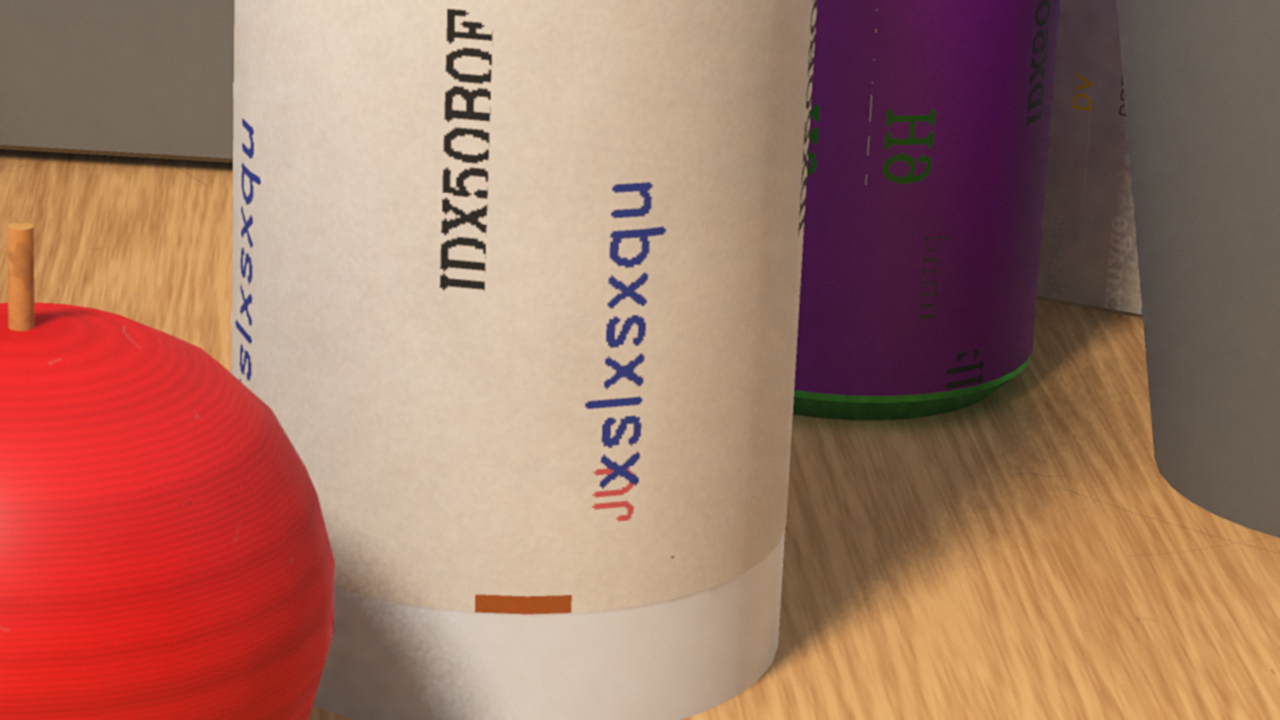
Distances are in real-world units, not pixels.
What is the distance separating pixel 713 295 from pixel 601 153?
0.023 metres

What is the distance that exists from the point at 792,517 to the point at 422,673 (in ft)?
0.270

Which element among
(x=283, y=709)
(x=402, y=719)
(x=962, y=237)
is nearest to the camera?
(x=283, y=709)

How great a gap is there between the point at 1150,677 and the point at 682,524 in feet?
0.206

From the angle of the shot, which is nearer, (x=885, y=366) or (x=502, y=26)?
(x=502, y=26)

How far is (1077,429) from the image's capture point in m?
0.523

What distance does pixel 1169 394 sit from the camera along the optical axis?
1.630ft

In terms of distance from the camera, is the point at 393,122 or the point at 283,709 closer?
the point at 283,709

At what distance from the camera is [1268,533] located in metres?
0.488

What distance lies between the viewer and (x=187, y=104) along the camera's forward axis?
2.020 ft

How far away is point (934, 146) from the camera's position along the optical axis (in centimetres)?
50.7

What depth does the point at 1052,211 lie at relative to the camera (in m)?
0.570

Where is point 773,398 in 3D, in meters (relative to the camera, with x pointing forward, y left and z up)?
(0.426, -0.015, -0.004)

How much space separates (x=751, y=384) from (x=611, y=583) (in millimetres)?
27

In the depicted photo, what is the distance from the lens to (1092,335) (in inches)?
22.10

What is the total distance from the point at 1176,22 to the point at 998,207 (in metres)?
0.053

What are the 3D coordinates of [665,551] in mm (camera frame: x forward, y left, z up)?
(418, -3, -21)

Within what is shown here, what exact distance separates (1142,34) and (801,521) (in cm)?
7.4

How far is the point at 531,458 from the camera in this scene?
0.409 meters

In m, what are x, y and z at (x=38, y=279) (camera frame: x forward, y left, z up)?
(0.565, 0.088, 0.012)

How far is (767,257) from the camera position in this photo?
418 mm

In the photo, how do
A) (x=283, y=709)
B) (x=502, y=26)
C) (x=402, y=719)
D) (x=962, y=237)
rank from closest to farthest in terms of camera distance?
(x=283, y=709)
(x=502, y=26)
(x=402, y=719)
(x=962, y=237)
